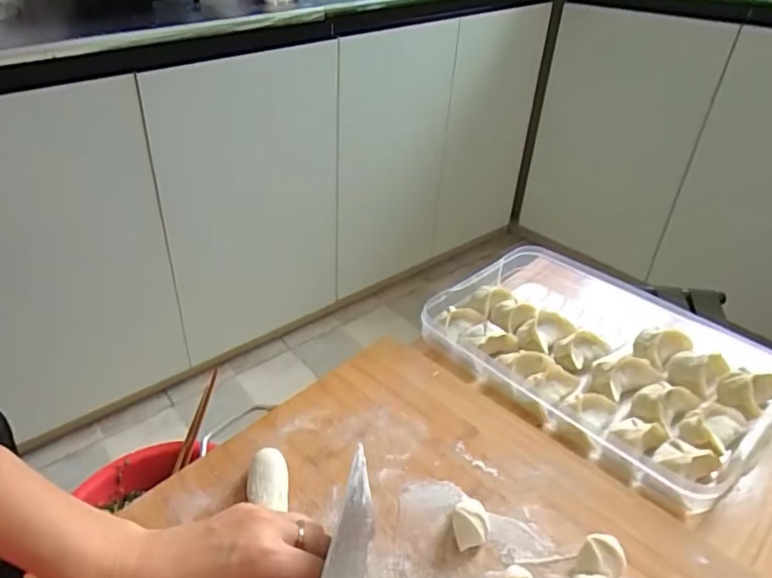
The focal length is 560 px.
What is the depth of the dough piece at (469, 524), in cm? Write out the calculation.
Endpoints: (466, 495), (466, 551)
Actual size ≈ 3.6 cm
Size in pixels = 551 - 495 = 56 px
Distance = focal length × actual size / size in pixels = 560 × 3.6 / 56 = 36.0 cm
